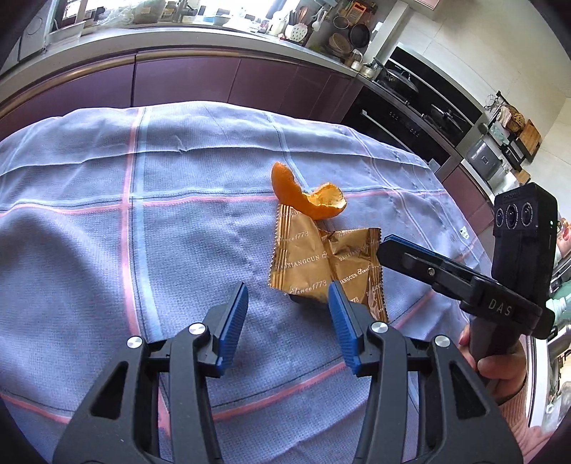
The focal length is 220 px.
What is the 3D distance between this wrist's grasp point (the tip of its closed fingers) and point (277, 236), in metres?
0.034

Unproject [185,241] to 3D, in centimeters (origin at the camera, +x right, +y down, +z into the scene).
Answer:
(-6.8, 0.7, 13.4)

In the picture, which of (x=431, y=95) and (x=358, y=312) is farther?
(x=431, y=95)

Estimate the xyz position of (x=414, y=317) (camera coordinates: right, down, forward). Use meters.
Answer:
(0.120, 0.083, 0.172)

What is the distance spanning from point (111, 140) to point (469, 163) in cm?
169.5

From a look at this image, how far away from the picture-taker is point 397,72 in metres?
1.104

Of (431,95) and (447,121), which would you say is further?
(431,95)

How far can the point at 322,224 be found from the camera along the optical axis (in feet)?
0.644

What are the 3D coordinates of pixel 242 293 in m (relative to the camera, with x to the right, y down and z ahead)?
(-0.024, 0.032, 0.106)

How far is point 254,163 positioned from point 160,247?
125 mm

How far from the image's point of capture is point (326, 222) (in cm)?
19.9

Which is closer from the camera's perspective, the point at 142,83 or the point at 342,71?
the point at 142,83

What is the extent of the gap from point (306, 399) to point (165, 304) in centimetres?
9.9

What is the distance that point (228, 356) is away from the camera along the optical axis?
0.239 feet

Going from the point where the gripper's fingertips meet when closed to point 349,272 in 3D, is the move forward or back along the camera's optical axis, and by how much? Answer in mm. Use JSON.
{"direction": "forward", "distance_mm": 29}

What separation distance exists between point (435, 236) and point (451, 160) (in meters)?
1.189

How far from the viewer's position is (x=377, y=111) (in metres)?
1.196

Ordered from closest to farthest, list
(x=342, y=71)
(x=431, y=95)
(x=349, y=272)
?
(x=349, y=272) → (x=342, y=71) → (x=431, y=95)

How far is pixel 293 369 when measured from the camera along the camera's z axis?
0.366ft

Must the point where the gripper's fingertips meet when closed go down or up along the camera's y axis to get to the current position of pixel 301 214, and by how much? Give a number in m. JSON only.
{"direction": "up", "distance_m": 0.046}

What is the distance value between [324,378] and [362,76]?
1.561 metres

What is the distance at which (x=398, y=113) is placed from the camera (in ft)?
3.716

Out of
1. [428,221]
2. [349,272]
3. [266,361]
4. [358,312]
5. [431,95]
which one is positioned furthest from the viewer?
[431,95]

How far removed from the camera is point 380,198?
0.881ft

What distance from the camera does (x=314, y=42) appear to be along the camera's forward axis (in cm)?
122.0

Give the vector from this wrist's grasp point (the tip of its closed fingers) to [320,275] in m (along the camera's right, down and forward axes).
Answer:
(0.021, -0.006, 0.006)

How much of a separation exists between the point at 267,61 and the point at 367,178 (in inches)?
24.20
